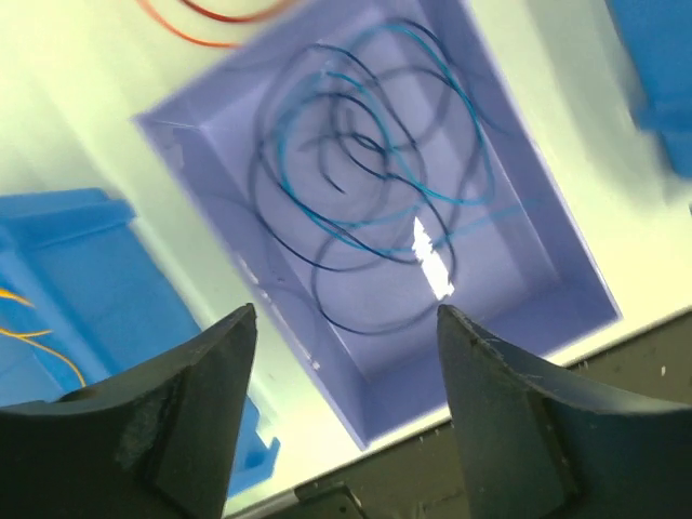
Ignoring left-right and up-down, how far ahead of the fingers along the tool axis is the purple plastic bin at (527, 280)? approx. 98 mm
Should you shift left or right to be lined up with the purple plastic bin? right
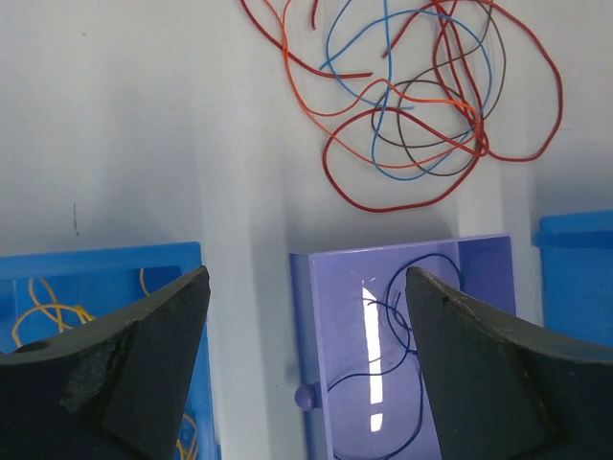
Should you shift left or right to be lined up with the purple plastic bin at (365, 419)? right
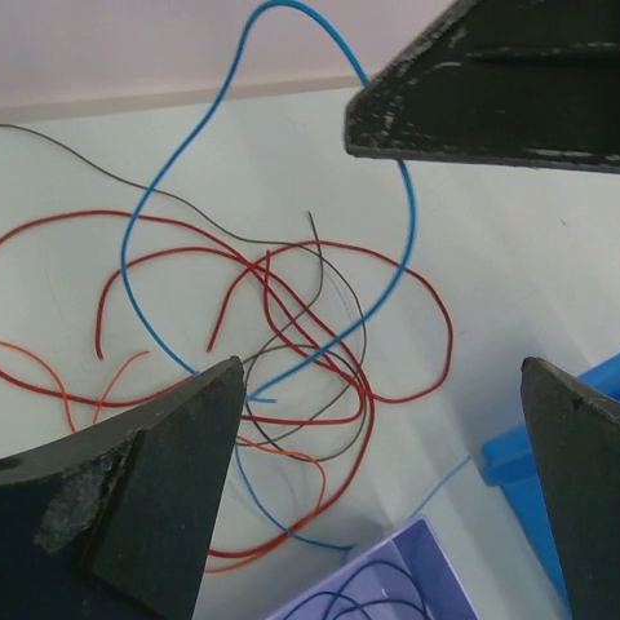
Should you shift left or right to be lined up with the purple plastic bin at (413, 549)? right
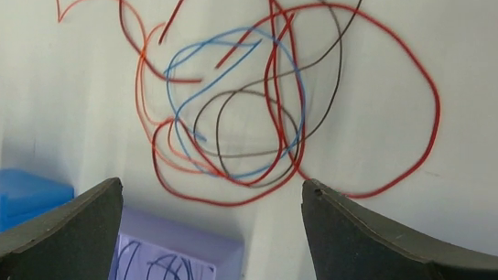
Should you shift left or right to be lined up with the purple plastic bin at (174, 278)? left
